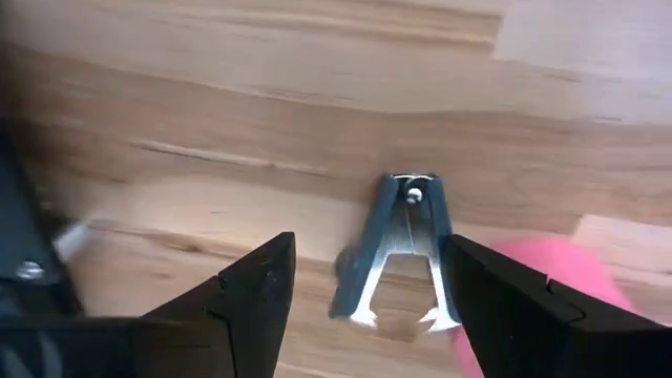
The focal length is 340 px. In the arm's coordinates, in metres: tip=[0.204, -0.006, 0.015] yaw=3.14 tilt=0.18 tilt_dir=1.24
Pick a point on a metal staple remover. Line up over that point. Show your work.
Metal staple remover: at (399, 247)
Spot straight below the gripper: (369, 221)
Error right in the picture ≈ 0.012 m
Error up in the picture ≈ -0.011 m
Picture right, in the arm's axes = (cos(yaw), sin(yaw)) = (cos(3.14), sin(3.14)) = (-1.000, 0.002)
Picture up, in the arm's axes = (-sin(yaw), cos(yaw)) = (-0.002, -1.000)
Move = error right · picture right + error up · picture up = 0.012 · (-1.000, 0.002) + (-0.011) · (-0.002, -1.000) = (-0.012, 0.011) m
New position = tip + move = (0.204, -0.006) + (-0.012, 0.011) = (0.192, 0.005) m
Distance to move = √((-0.012)² + 0.011²) = 0.016 m
Lined up before the move (within 0.02 m)? 0.016 < 0.02, so yes
